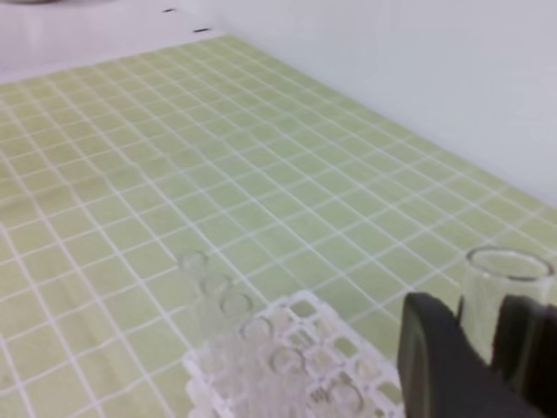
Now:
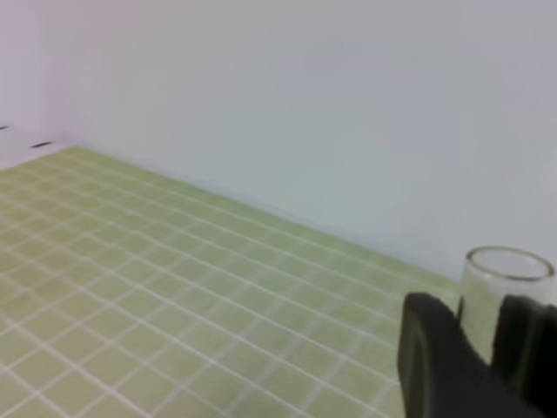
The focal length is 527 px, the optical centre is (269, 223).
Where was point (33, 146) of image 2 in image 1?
[194, 31]
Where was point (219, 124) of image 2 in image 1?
[368, 25]
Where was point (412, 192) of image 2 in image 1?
out of view
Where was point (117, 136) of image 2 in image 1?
[269, 28]
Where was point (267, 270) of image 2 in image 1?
[381, 179]
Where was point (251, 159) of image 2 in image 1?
[393, 66]
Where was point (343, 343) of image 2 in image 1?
[437, 260]
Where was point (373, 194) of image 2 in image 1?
[515, 119]
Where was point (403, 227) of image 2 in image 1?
[539, 160]
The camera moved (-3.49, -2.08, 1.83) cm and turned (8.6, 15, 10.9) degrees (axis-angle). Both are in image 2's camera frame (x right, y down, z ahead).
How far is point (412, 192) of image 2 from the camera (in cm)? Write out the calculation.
Match in image 1: out of view, so can't triangulate
Depth by eye ~ 61.4 cm
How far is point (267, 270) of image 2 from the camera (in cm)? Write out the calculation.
Match in image 1: (381, 179)
Lens distortion: small
Corrected for the turn = (381, 179) rotated by (-8.6, -15, -10.9) degrees = (239, 251)
Parallax in x = 239 - 267 = -28 px
Pixels from centre = 239 - 269 = -30 px
Depth = (focal length * move right - pixels from centre * move ahead) / parallax = (527 * (-3.49) - (-30) * 1.83) / (-28) = (-1839.23 - (-54.9)) / (-28) = -1784.33 / (-28) = 63.7 cm
